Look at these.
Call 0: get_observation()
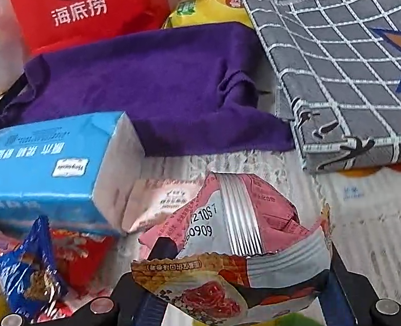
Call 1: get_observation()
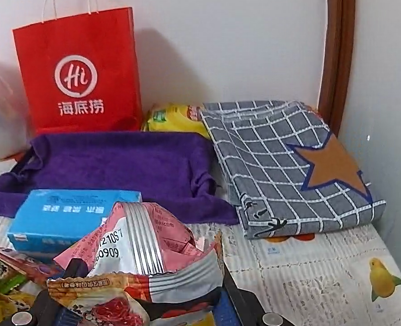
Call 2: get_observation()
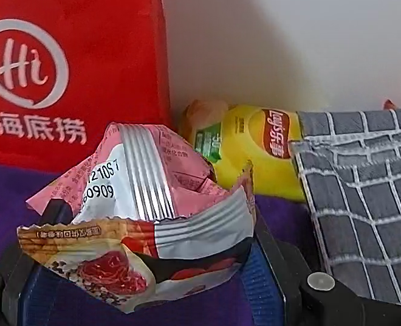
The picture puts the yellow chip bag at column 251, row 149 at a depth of 14 inches.
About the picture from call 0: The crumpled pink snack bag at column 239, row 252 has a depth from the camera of 3 inches.
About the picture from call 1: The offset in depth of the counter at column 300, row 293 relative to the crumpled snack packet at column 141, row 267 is 8 inches.
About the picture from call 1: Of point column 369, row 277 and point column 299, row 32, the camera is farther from point column 299, row 32.
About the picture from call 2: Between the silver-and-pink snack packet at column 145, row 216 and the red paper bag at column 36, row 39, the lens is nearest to the silver-and-pink snack packet.
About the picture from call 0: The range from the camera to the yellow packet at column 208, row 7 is 16 inches.
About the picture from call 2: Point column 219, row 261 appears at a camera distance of 4 inches.
